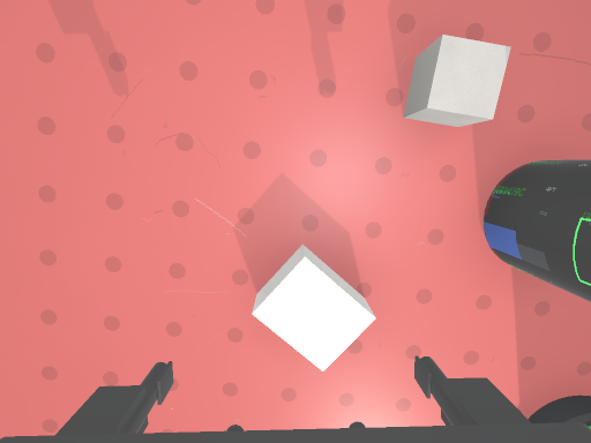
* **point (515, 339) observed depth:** 24 cm
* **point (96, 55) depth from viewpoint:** 20 cm
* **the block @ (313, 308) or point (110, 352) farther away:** Point (110, 352)
